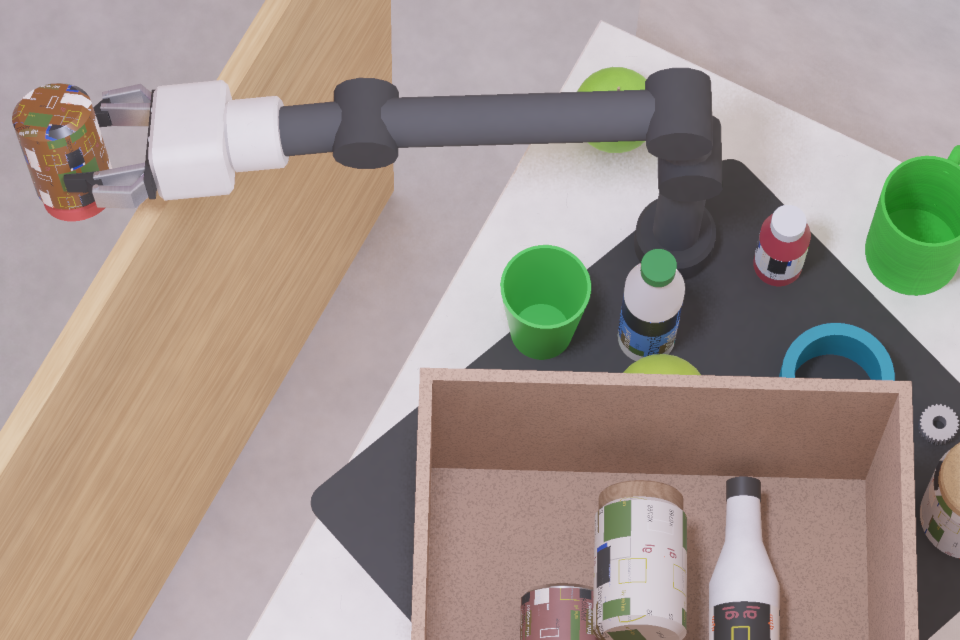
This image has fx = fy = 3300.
Query: How far away does the jar at (60, 146) sit from the point where this was shot?
1: 577 cm
2: 2591 cm
3: 272 cm
4: 1223 cm
Result: 3
Query: How far away does the bottle at (782, 246) sit from the point where this was shot?
1: 405 cm
2: 288 cm
Result: 2
Query: How far away does the gear at (944, 418) sit from the point where this was shot?
1: 289 cm
2: 180 cm
Result: 1
Query: How far away does the cup at (544, 299) sit from the point where this was shot?
1: 292 cm
2: 173 cm
Result: 1
Query: How far away does the spot at (806, 454) sit from the point where this was shot?
1: 675 cm
2: 436 cm
3: 282 cm
4: 182 cm
Result: 3
Query: How far away does the spot at (857, 81) sit from the point where this was shot?
1: 319 cm
2: 1275 cm
3: 638 cm
Result: 1
Query: Looking at this photo, what's the depth of the spot at (613, 488)?
1: 276 cm
2: 142 cm
3: 536 cm
Result: 1
Query: Identify the one closer to the camera: the spot at (174, 533) or the spot at (643, 76).
1: the spot at (643, 76)
2: the spot at (174, 533)
Result: 1
